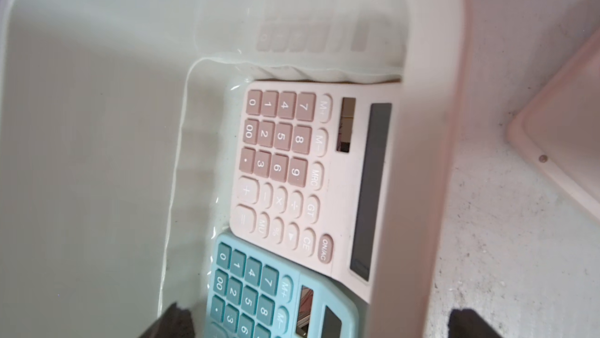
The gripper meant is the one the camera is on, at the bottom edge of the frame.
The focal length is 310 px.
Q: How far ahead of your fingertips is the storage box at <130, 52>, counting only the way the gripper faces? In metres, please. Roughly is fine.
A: Close to 0.13 metres.
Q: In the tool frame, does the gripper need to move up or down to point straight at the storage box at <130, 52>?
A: In the end effector's frame, the vertical direction toward the storage box at <130, 52> is up.
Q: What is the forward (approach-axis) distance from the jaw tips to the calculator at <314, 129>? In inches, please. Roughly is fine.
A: 5 inches.
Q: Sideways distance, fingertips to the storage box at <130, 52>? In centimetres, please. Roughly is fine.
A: Roughly 12 centimetres left for the storage box at <130, 52>.
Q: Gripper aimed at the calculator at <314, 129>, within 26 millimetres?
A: yes
